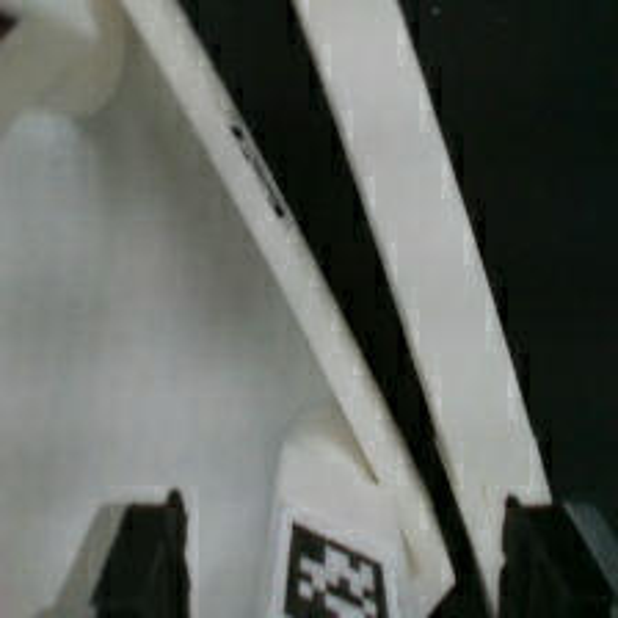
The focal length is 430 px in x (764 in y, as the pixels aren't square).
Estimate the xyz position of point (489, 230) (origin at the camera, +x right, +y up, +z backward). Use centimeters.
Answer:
(5.5, 1.3, -13.6)

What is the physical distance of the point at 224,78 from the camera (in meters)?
0.133

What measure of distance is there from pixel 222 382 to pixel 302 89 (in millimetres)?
58

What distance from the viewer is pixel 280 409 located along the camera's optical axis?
5.62 inches

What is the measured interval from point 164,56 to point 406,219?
0.207ft

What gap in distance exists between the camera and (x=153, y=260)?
13.9cm

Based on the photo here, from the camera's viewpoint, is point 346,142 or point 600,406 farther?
point 600,406

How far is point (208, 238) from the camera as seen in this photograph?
0.138m

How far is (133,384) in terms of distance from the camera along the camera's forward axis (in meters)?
0.143

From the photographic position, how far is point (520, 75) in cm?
13.2

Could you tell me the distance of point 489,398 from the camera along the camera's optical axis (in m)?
0.111

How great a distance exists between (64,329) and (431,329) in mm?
115

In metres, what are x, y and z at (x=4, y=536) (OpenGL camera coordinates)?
(-0.107, -0.045, -0.150)

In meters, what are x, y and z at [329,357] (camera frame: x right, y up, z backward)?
(0.004, -0.007, -0.103)

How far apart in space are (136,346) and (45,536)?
51mm

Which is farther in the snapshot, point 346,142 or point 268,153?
point 268,153

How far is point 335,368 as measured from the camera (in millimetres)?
101

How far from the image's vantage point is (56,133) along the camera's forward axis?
13.6 cm

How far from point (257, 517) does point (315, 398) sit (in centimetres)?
3.0

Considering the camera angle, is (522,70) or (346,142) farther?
(522,70)

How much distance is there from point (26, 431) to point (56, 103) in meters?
0.062
